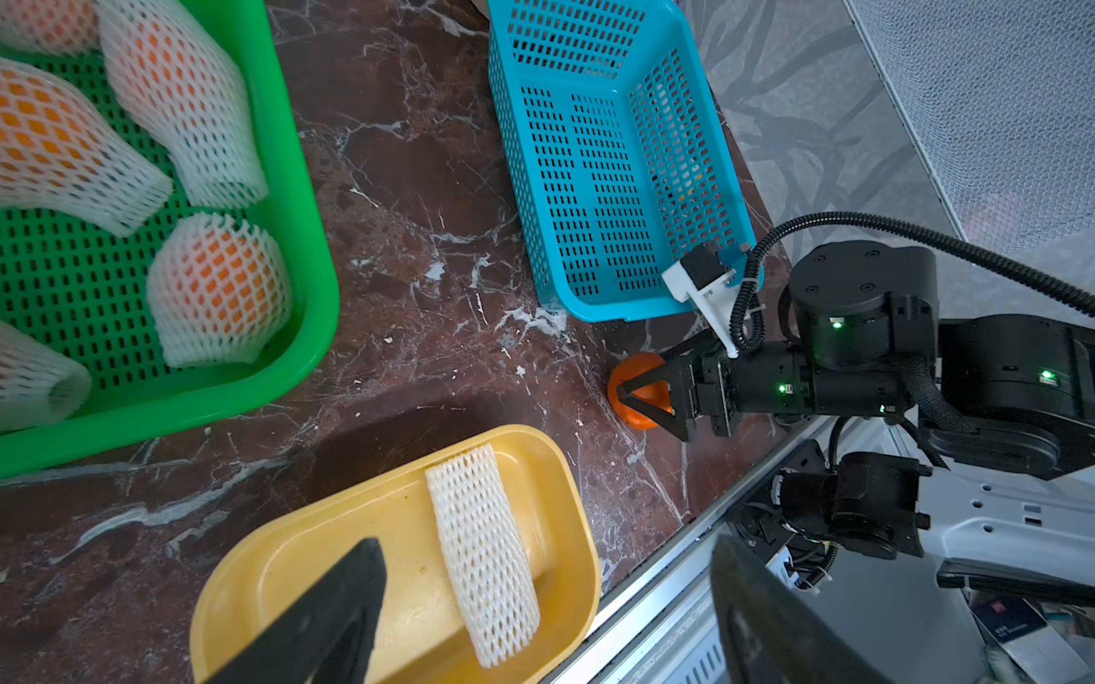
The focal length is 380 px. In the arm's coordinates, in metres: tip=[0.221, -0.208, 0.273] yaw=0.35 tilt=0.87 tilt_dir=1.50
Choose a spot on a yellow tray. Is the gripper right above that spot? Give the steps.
Yellow tray: at (287, 554)
Going straight down, the gripper lands at: (412, 496)
Gap right in the picture ~ -0.083 m
Gap up in the picture ~ -0.034 m
Picture right, in the arm's axes = (cos(yaw), sin(yaw)) = (cos(0.35), sin(0.35)) = (0.939, 0.343)
Picture up, in the arm's axes = (-sin(yaw), cos(yaw)) = (-0.343, 0.939)
Move = gap right * picture right + gap up * picture up = -0.083 * (0.939, 0.343) + (-0.034) * (-0.343, 0.939) = (-0.066, -0.060) m
Target = tip + move = (0.221, -0.208) + (-0.066, -0.060) = (0.155, -0.268) m
Length of the move = sqrt((-0.066)**2 + (-0.060)**2) = 0.089 m
Lined up (within 0.02 m)? 0.089 >= 0.02, so no
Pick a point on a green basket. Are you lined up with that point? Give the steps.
Green basket: at (104, 336)
Going straight down, the gripper lands at: (412, 496)
Gap right in the picture ~ -0.211 m
Gap up in the picture ~ 0.102 m
Picture right, in the arm's axes = (cos(yaw), sin(yaw)) = (cos(0.35), sin(0.35)) = (0.939, 0.343)
Picture up, in the arm's axes = (-sin(yaw), cos(yaw)) = (-0.343, 0.939)
Move = gap right * picture right + gap up * picture up = -0.211 * (0.939, 0.343) + 0.102 * (-0.343, 0.939) = (-0.233, 0.023) m
Target = tip + move = (0.221, -0.208) + (-0.233, 0.023) = (-0.012, -0.185) m
Length of the move = sqrt((-0.233)**2 + 0.023**2) = 0.234 m
Lined up (within 0.02 m)? 0.234 >= 0.02, so no
